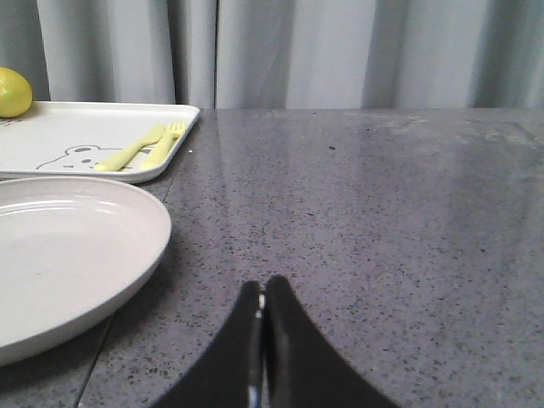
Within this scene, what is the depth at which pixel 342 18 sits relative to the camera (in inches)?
26.46

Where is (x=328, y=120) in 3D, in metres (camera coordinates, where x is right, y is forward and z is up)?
(0.083, 0.654, 0.122)

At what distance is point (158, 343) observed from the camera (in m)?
0.233

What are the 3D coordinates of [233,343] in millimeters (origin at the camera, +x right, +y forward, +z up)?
(-7, 83, -25)

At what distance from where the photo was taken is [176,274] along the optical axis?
290mm

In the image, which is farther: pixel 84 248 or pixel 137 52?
pixel 137 52

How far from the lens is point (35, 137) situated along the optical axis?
0.537 meters

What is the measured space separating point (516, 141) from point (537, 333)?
1.279ft

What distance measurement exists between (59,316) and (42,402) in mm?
56

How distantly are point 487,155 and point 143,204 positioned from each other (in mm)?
394

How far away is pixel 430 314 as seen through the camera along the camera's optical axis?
0.260 metres

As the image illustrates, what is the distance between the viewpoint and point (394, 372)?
22.0cm

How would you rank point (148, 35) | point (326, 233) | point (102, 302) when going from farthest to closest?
point (148, 35) > point (326, 233) > point (102, 302)

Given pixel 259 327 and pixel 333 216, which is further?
pixel 333 216

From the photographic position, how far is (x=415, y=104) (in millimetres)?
748

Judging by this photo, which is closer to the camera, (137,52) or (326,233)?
(326,233)

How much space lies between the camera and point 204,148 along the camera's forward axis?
0.526 meters

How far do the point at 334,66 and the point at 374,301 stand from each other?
0.516m

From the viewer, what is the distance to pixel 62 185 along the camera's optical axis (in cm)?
36.0

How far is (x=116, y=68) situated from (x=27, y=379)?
1.853ft

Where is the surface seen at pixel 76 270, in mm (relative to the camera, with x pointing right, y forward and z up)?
(-125, 289, -42)

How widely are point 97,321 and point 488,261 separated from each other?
9.90 inches

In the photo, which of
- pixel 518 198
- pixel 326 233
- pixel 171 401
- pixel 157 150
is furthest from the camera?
pixel 157 150
